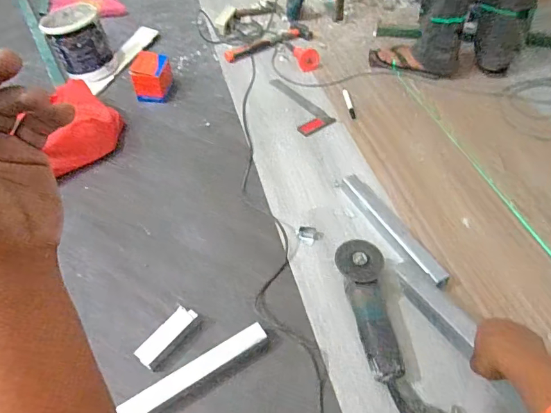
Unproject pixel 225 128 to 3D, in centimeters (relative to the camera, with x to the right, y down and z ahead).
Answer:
(-14.9, -23.3, 123.7)

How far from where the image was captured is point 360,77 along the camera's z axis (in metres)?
1.387

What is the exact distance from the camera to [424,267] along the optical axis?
2.886 ft

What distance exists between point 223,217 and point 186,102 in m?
0.494

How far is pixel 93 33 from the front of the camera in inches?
50.75

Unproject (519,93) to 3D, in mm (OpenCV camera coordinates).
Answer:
(754, -349, 1279)

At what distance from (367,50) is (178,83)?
685 mm

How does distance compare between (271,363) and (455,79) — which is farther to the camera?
(455,79)

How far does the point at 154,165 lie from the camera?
112.7 centimetres

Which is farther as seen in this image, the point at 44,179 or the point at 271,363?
the point at 271,363

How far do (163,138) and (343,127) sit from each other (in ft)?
1.731

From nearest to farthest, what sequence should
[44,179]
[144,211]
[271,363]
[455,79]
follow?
[44,179]
[271,363]
[144,211]
[455,79]

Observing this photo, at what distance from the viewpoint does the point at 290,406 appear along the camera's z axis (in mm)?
733

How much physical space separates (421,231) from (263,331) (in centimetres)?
46.1

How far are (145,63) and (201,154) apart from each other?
0.355 metres

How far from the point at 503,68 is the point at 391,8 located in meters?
0.553

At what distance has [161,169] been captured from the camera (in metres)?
1.112

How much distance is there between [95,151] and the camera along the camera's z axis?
1120mm

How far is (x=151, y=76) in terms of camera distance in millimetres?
1248

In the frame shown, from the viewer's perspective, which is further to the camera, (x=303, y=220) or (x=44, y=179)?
(x=303, y=220)

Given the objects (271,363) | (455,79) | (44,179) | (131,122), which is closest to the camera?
(44,179)

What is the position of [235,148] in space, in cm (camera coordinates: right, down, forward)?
(-11.3, -16.5, 118.0)

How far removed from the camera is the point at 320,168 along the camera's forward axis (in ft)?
3.656
